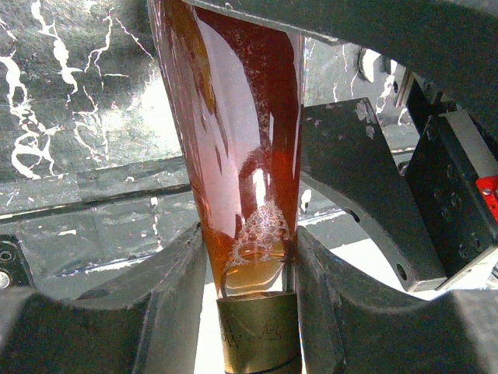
Operator: Is the bottle within 3.2 centimetres of the gripper's line of approach? Reply YES or NO.
Robot: NO.
Operator: Is the bottle still farther away than 4.9 centimetres along the line the tool tip is pointing? Reply YES or NO.
Robot: NO.
